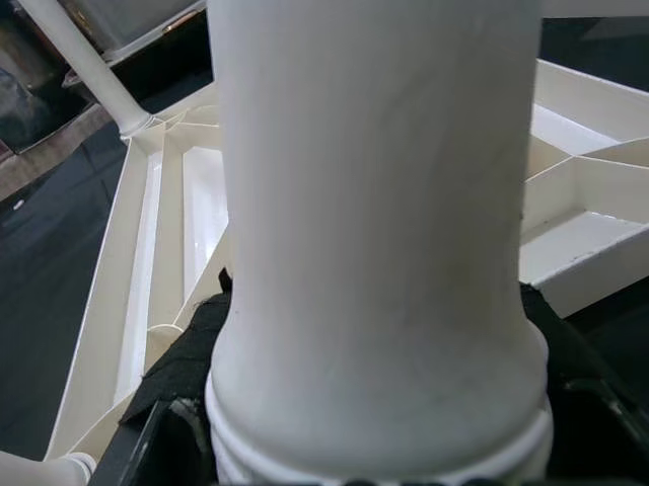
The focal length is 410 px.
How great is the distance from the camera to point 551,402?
6.5 centimetres

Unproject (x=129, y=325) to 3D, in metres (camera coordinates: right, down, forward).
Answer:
(-0.134, 0.055, 0.277)

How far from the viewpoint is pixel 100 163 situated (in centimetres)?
61.0

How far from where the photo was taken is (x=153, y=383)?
0.065 metres

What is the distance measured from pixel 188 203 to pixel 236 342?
35.6 centimetres

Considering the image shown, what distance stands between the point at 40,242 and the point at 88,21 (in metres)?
0.383

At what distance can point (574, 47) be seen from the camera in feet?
1.097

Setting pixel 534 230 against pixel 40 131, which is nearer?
pixel 534 230

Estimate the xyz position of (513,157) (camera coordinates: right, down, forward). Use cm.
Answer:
(2.4, -1.1, 5.4)

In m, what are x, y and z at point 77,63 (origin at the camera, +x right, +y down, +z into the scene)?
(-0.287, -0.208, 0.470)

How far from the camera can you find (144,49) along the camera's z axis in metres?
0.651

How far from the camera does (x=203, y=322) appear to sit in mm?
79

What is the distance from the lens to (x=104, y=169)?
0.582m

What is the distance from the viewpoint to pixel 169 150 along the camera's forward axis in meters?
0.482

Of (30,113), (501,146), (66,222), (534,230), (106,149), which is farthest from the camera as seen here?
(30,113)

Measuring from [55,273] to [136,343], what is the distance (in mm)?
221

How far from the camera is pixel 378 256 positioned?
0.178ft

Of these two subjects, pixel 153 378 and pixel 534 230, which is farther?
pixel 534 230

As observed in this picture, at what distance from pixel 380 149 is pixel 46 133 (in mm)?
1060

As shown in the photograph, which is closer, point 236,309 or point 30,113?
point 236,309

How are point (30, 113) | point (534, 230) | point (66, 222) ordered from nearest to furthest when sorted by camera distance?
point (534, 230) < point (66, 222) < point (30, 113)
